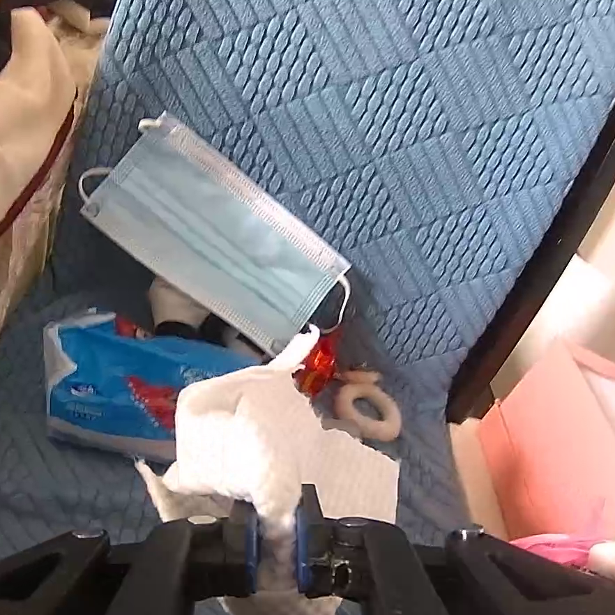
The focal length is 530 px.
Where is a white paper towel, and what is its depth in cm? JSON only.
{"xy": [249, 436], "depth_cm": 14.5}
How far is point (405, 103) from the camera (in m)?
0.323
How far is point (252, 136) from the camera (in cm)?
33.8
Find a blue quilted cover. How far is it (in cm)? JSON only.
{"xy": [420, 95], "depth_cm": 31.8}
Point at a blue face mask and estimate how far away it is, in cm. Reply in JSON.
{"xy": [176, 206], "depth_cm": 35.6}
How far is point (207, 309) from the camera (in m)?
0.364
